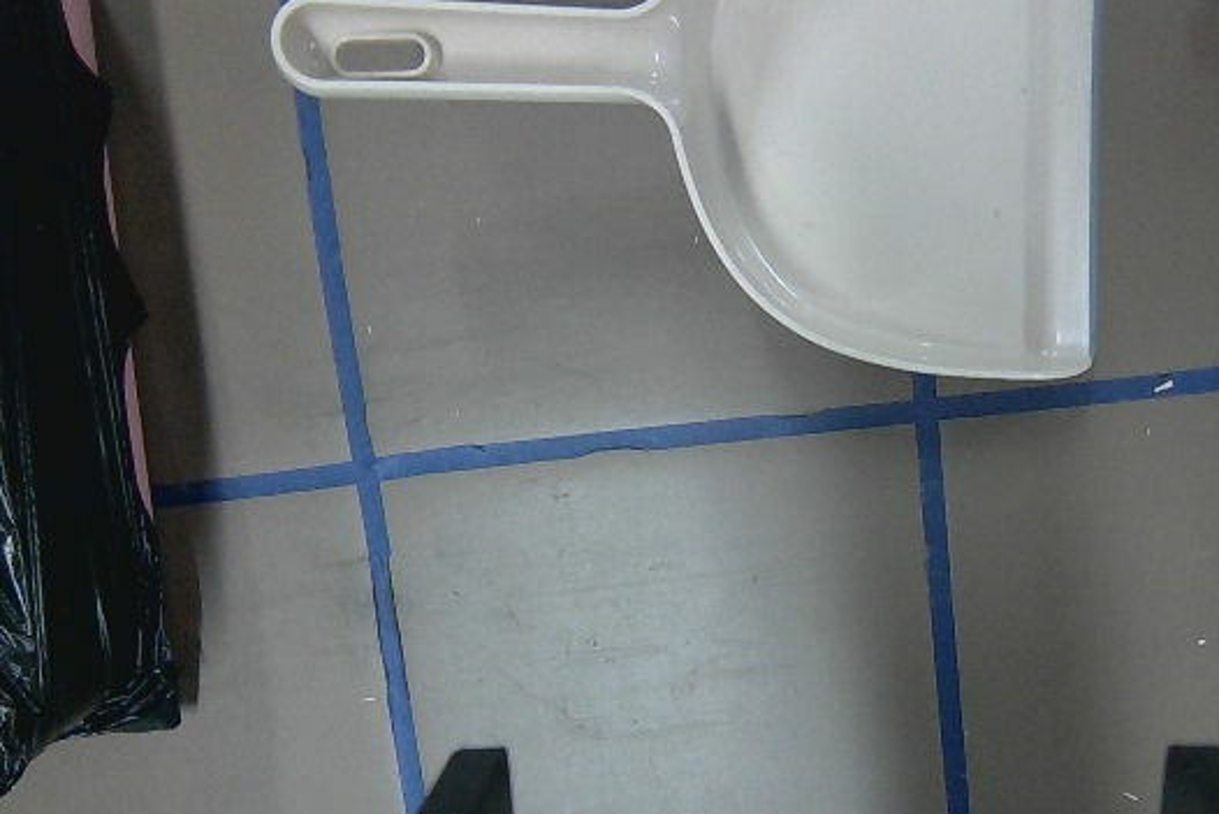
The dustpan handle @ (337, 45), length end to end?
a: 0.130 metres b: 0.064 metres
a

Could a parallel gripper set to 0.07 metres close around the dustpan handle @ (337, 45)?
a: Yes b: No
a

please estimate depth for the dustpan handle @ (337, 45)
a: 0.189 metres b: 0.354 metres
b

